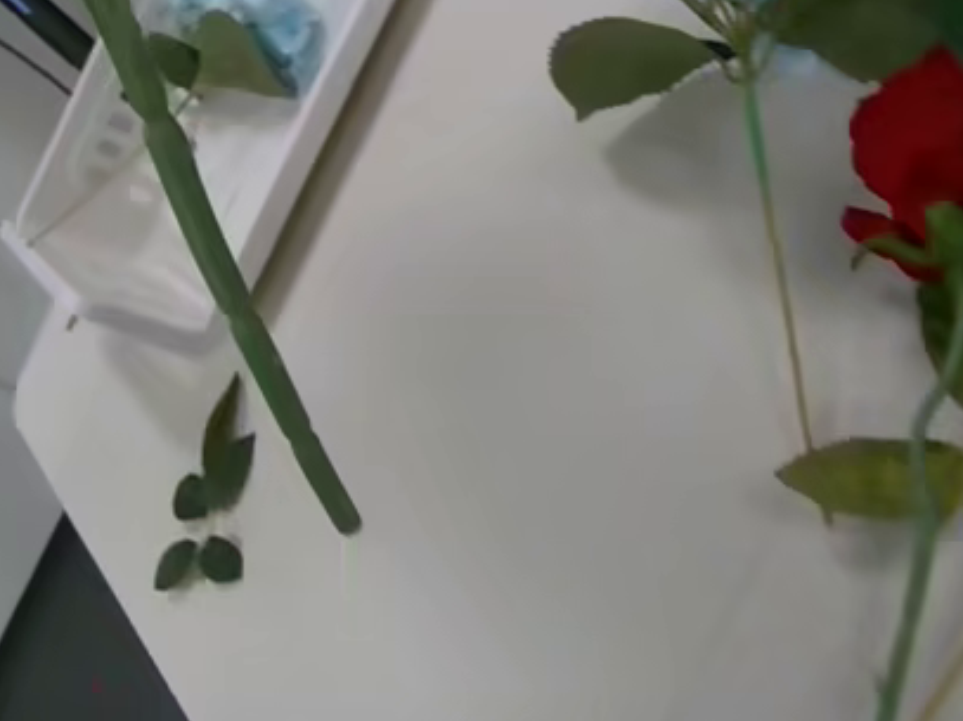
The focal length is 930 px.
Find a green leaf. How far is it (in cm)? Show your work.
Pixel: (604, 62)
Edges: (555, 80), (692, 35)
Size in pixels = √((692 - 555)² + (80 - 35)²) = 144 px
Actual size ≈ 6.7 cm
Distance from the camera = focal length · actual size / size in pixels = 930 · 6.7 / 144 = 43.3 cm
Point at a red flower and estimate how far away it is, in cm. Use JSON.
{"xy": [933, 131], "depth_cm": 27.9}
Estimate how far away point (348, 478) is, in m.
0.54
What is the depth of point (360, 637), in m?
0.49
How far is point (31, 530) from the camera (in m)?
2.42
